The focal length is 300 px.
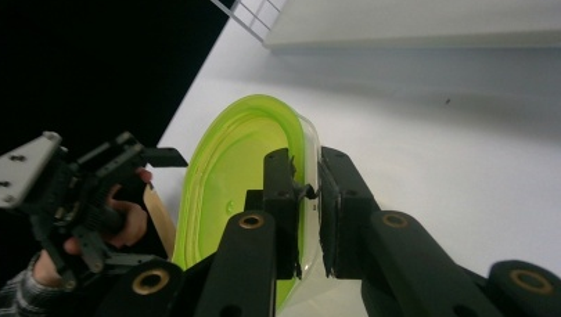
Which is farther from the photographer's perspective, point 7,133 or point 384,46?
point 7,133

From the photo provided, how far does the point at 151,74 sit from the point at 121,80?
0.10 m

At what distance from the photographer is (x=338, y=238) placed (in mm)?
79

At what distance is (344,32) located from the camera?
0.795 feet

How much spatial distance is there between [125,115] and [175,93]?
0.19 meters

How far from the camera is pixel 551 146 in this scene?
13.3 centimetres

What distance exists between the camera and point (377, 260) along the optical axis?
0.07m

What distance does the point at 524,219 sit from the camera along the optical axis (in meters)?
0.13

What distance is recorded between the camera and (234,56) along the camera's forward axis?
0.42 m

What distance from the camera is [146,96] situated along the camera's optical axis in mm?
1080

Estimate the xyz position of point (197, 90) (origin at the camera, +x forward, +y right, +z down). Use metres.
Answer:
(0.474, -0.131, -0.107)

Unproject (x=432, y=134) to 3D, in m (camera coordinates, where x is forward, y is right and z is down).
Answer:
(0.174, 0.088, -0.014)

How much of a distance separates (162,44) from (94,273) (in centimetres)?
98.7

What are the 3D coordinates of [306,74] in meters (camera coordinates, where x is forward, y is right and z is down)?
(0.284, 0.025, -0.080)

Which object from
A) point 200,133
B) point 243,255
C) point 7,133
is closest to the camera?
point 243,255

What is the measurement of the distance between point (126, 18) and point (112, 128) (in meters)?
0.37

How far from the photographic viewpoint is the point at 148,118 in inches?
43.97

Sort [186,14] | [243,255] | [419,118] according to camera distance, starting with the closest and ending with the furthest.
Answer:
[243,255] → [419,118] → [186,14]

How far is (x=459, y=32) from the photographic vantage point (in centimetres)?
16.9

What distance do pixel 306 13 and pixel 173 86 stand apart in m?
0.94

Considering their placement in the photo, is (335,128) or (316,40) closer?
(335,128)

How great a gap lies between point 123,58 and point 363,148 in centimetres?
103.6

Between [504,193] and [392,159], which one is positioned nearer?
[504,193]
